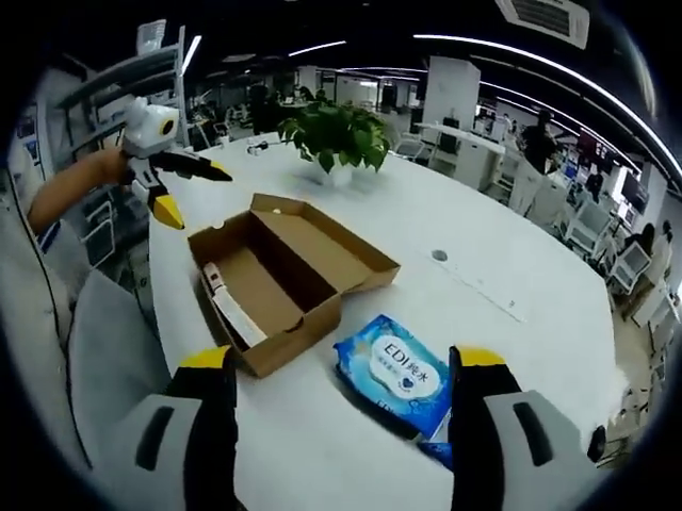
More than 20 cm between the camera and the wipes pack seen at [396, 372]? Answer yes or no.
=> Yes
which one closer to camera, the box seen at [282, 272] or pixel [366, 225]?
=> Comparing the box seen at [282, 272] and pixel [366, 225], the smaller distance from the camera belongs to the box seen at [282, 272].
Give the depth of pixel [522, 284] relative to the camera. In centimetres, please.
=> In this image, the depth of pixel [522, 284] is roughly 42.9 cm.
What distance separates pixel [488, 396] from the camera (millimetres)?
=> The camera is separated from pixel [488, 396] by 57 mm.
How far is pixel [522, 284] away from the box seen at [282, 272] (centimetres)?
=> The direct distance between pixel [522, 284] and the box seen at [282, 272] works out to 56.9 cm.
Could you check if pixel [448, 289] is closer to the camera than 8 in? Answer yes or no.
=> No
